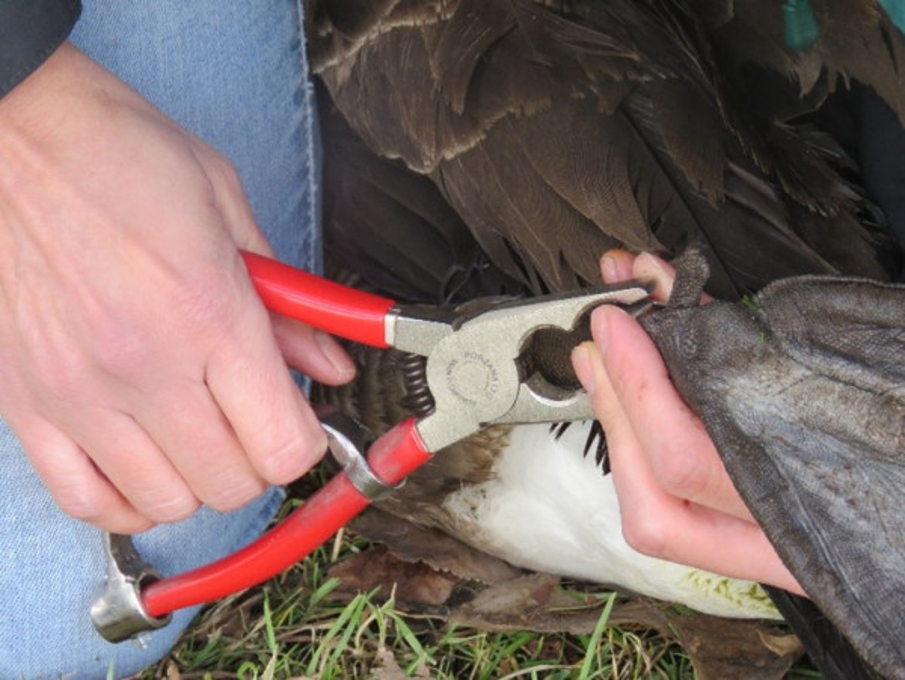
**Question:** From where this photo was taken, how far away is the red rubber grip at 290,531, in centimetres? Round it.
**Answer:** about 56 cm

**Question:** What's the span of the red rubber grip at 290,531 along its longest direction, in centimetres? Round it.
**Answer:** about 9 cm

